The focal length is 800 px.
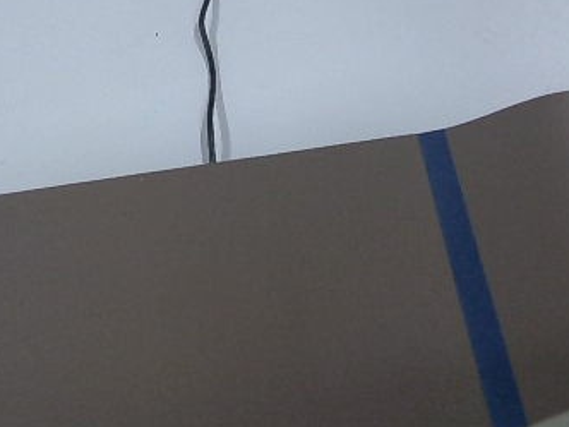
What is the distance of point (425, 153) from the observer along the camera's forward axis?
11.89 inches

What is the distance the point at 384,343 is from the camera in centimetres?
26.7

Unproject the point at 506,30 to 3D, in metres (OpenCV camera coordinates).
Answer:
(0.128, -0.107, 0.469)

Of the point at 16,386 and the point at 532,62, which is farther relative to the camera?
the point at 532,62

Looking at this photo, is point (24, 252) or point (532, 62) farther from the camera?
point (532, 62)

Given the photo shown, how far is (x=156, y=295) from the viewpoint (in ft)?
0.94

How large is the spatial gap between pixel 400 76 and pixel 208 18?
0.13 metres

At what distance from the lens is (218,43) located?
19.32 inches

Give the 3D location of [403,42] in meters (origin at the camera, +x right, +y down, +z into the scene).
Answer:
(0.070, -0.101, 0.473)

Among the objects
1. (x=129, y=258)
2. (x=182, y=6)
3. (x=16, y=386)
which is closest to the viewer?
(x=16, y=386)

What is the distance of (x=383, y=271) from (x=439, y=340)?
0.03m

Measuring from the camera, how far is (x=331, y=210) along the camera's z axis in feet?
0.97

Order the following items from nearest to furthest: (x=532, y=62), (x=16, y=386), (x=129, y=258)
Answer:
(x=16, y=386)
(x=129, y=258)
(x=532, y=62)

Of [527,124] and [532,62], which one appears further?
[532,62]

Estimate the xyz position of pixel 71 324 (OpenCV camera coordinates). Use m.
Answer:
(-0.076, 0.040, 0.283)

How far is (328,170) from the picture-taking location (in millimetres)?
304

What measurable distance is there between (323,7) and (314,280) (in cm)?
26.4

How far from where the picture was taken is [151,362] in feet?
0.90

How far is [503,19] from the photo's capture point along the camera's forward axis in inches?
18.64

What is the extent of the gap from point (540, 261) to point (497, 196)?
28 mm

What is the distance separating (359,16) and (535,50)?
104 millimetres

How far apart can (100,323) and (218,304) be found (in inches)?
1.69

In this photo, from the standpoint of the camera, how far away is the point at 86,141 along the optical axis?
46.1 cm
